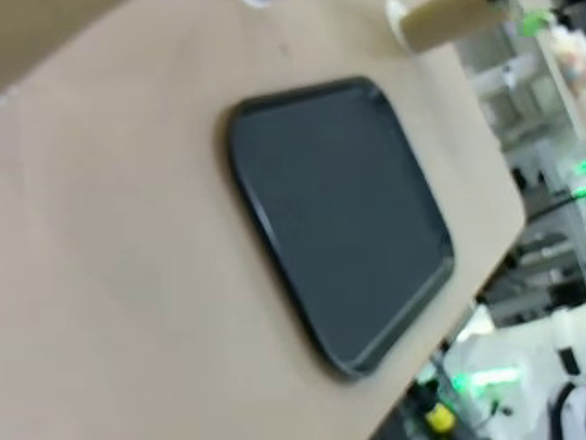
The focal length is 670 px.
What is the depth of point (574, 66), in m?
2.13
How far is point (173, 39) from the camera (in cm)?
52.1
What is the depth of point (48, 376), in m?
0.34
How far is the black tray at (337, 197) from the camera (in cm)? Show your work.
True span ≈ 26.1 cm
Edges: (290, 93), (401, 332)
Apparent span = sqrt((401 - 290)^2 + (332 - 93)^2) = 264 px
Depth = focal length * true span / apparent span = 670 * 26.1 / 264 = 66.2 cm
